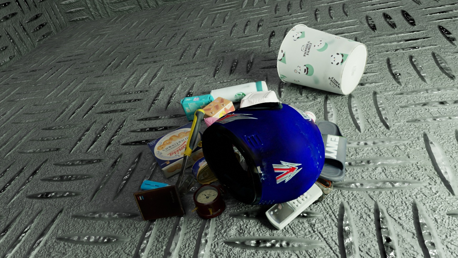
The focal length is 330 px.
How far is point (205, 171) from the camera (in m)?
0.966
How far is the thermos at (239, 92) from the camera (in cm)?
130.7
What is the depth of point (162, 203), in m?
0.890
